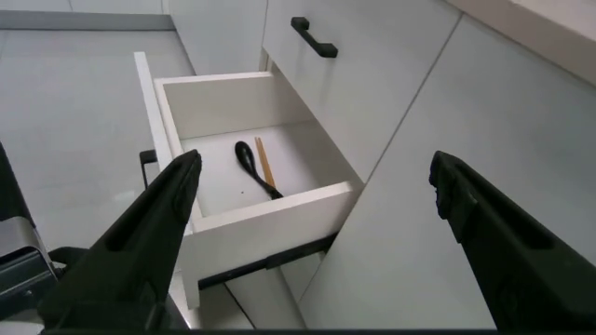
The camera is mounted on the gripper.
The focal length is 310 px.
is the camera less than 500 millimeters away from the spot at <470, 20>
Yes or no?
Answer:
yes
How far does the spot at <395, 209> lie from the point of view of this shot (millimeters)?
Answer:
342
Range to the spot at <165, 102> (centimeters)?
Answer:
49.5
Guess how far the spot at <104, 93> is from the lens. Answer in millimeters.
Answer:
1227
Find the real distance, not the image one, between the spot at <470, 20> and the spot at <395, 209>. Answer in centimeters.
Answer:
19.9
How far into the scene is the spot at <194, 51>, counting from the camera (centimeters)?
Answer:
121.2
